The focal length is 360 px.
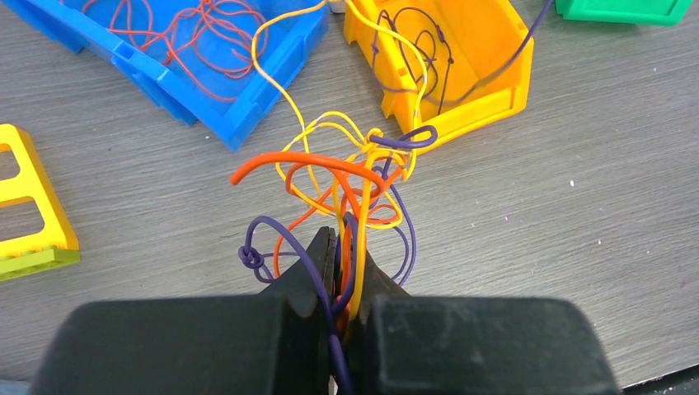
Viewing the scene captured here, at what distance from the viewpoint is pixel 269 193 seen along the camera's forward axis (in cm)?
33.2

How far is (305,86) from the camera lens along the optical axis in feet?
1.168

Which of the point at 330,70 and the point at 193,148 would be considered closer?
the point at 193,148

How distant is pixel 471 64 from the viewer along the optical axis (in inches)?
14.51

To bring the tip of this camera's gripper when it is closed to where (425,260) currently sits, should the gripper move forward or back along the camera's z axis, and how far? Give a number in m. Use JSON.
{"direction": "forward", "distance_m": 0.180}

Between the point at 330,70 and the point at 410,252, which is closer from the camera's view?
the point at 410,252

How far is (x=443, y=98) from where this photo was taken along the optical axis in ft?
1.187

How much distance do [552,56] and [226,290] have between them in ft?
1.348

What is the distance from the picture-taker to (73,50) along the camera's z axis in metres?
0.342

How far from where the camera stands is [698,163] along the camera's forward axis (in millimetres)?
369

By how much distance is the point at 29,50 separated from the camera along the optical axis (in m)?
0.344

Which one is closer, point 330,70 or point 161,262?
point 161,262

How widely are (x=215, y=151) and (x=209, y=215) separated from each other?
62 millimetres

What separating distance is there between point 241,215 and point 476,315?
0.312 meters

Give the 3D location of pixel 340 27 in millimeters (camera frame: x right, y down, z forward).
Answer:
(-10, -180, 373)

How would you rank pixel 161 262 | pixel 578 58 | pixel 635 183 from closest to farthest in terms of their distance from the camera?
pixel 161 262 < pixel 635 183 < pixel 578 58

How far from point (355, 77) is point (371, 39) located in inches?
1.95

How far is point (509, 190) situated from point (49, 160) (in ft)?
1.425

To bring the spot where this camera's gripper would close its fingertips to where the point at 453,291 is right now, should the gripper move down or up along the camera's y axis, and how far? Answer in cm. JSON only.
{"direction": "down", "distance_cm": 6.7}

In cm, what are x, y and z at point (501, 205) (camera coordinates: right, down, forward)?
(14.8, 0.7, 34.5)

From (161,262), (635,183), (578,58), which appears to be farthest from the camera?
(578,58)

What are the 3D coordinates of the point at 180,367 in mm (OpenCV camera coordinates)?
(-14, 14, 30)

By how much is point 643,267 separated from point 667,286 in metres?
0.027

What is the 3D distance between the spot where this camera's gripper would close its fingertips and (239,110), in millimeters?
186

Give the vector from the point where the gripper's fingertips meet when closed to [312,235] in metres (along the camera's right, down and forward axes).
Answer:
(-0.030, 0.016, 0.178)

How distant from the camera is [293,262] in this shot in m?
0.323

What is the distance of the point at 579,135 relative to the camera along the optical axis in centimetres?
36.6
